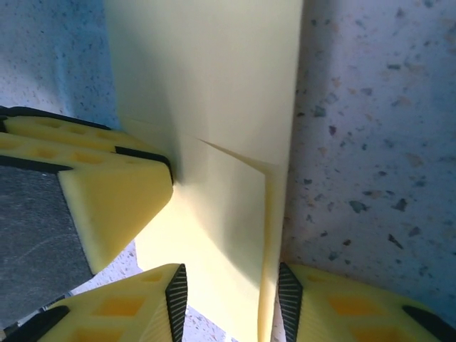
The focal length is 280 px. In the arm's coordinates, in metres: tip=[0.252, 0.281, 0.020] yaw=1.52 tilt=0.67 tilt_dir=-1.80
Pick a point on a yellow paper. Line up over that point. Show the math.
Yellow paper: pixel (204, 68)
Going straight down, the gripper lands at: (251, 260)
Error right in the picture ≈ -0.019 m
Error up in the picture ≈ 0.066 m
Picture right, in the arm's axes = (cos(yaw), sin(yaw)) = (cos(1.52), sin(1.52)) = (0.051, 0.999)
Picture up, in the arm's axes = (-sin(yaw), cos(yaw)) = (-0.999, 0.051)
Move = error right × picture right + error up × picture up = -0.019 × (0.051, 0.999) + 0.066 × (-0.999, 0.051) = (-0.067, -0.016) m
Target = tip + move = (0.252, 0.281) + (-0.067, -0.016) = (0.185, 0.265) m
Length of the move = √((-0.067)² + (-0.016)²) = 0.069 m
Lined up before the move (within 0.02 m)? 0.069 ≥ 0.02, so no
